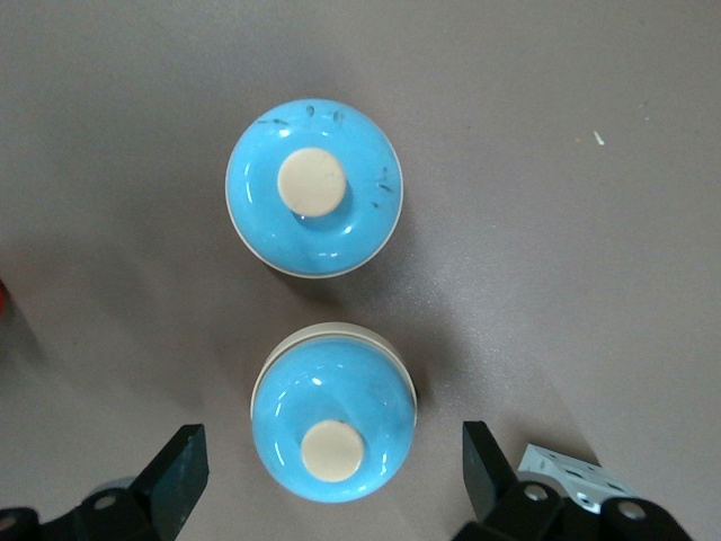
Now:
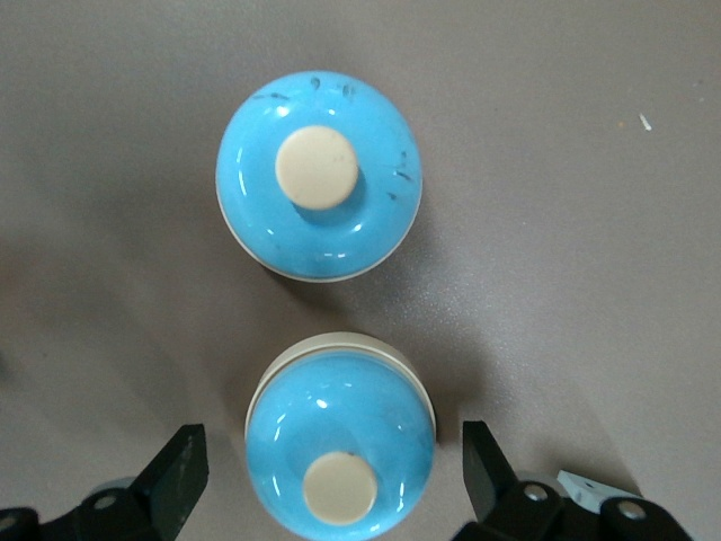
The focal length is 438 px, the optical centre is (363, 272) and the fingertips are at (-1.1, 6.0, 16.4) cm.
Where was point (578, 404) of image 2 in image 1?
[543, 385]
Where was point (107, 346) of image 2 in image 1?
[129, 335]
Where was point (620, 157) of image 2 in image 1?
[577, 168]
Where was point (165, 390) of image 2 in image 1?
[179, 372]
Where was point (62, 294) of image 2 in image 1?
[90, 290]
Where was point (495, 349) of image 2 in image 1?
[469, 337]
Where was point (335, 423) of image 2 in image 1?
[328, 397]
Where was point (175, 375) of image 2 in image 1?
[188, 359]
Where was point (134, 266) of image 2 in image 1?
[153, 265]
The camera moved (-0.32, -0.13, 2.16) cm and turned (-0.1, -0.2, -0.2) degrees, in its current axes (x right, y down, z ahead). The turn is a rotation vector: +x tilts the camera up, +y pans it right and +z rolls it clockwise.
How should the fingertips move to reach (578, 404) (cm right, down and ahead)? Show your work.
In image 1: (543, 385)
Lens distortion: small
Corrected for the turn = (543, 385) rotated by (0.1, 0.2, 0.2) degrees = (544, 385)
Disparity in x = 544 - 578 = -34 px
Pixels from centre = 544 - 363 = 181 px
Depth = (focal length * move right - pixels from centre * move ahead) / disparity = (438 * (-0.32) - 181 * 2.16) / (-34) = (-140.16 - 390.96) / (-34) = -531.12 / (-34) = 15.6 cm
Right of the camera = (x - centre x) * depth / focal length = (578 - 363) * 15.6 / 438 = 7.7 cm
Down from the camera = (y - centre y) * depth / focal length = (404 - 272) * 15.6 / 438 = 4.7 cm
Offset = (right, down, depth) - fingertips = (7.7, 4.7, 15.6) - (-1.1, 6.0, 16.4) = (8.8, -1.3, -0.8) cm
Is that point where the fingertips would close? no
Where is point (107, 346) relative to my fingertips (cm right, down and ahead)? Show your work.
In image 1: (129, 335)
Lens distortion: small
Corrected for the turn = (129, 335) rotated by (0.1, 0.2, 0.2) degrees = (131, 333)
Disparity in x = 131 - 107 = 24 px
Pixels from centre = 131 - 363 = -232 px
Depth = (focal length * move right - pixels from centre * move ahead) / disparity = (438 * (-0.32) - (-232) * 2.16) / 24 = (-140.16 - (-501.12)) / 24 = 360.96 / 24 = 15.0 cm
Right of the camera = (x - centre x) * depth / focal length = (107 - 363) * 15.0 / 438 = -8.8 cm
Down from the camera = (y - centre y) * depth / focal length = (346 - 272) * 15.0 / 438 = 2.5 cm
Offset = (right, down, depth) - fingertips = (-8.8, 2.5, 15.0) - (-1.1, 6.0, 16.4) = (-7.7, -3.5, -1.4) cm
Is that point where the fingertips would close? no
